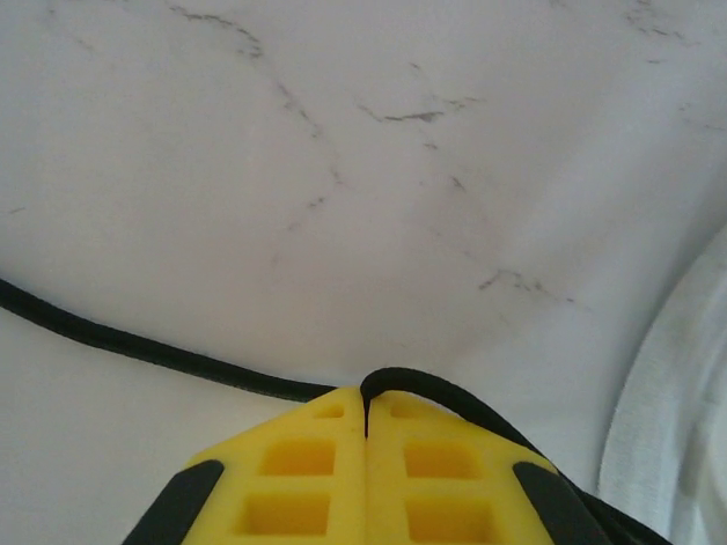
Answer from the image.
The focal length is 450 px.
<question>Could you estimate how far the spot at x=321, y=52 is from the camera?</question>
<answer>3.6 in</answer>
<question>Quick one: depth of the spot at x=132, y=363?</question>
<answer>3.5 in</answer>
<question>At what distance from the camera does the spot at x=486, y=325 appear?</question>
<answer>4.0 in</answer>
